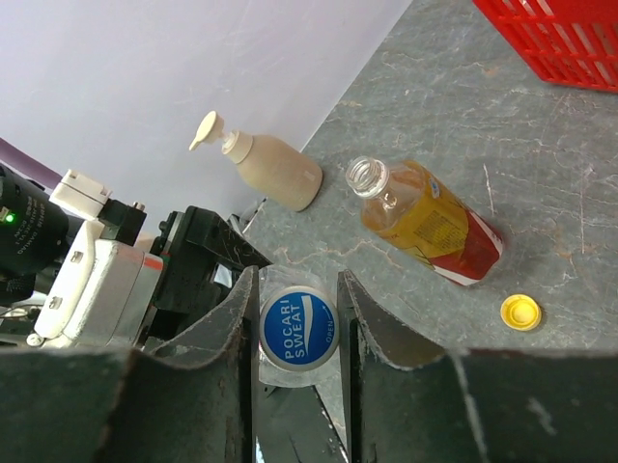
Of the yellow cap at pixel (x=519, y=313) and the bottle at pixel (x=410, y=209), the more compact one in real life is the yellow cap.
With respect to the yellow cap at pixel (x=519, y=313), the bottle is positioned to the left in the frame.
Left/right direction to push the white cap at pixel (x=237, y=142) to the bottle: right.
Pushing the white cap at pixel (x=237, y=142) to the yellow cap at pixel (x=519, y=313) moves it, in depth from the camera, closer
The vertical direction in the picture that takes the white cap at pixel (x=237, y=142) to the yellow cap at pixel (x=519, y=313) is down.
